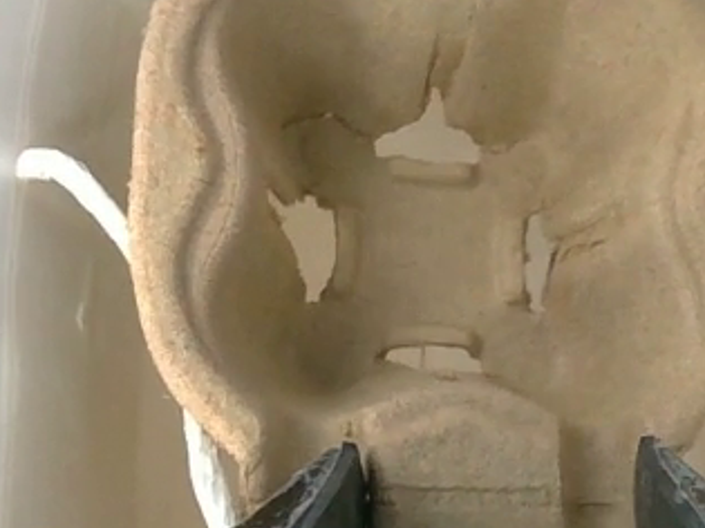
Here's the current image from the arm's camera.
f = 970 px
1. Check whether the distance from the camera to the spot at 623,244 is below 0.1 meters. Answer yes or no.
No.
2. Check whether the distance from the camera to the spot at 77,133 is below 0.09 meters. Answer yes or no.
No.
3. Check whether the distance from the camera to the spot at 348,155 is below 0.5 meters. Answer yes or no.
Yes.
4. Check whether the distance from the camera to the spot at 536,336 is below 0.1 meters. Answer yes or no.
No.
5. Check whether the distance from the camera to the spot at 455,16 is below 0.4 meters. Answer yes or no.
Yes.
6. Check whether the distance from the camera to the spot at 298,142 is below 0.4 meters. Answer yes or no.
Yes.
